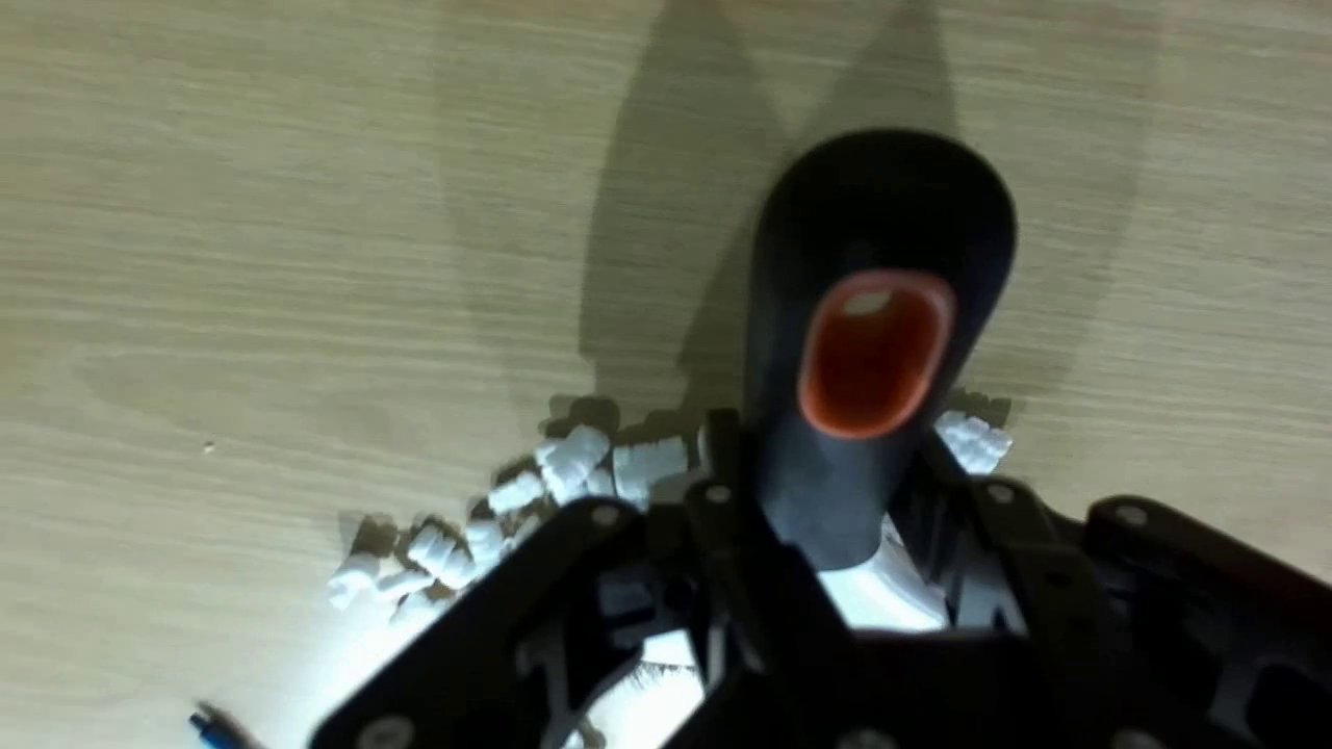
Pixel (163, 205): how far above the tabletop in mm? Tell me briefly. Measured up from the tabletop, pixel (163, 205) is at 0 millimeters.
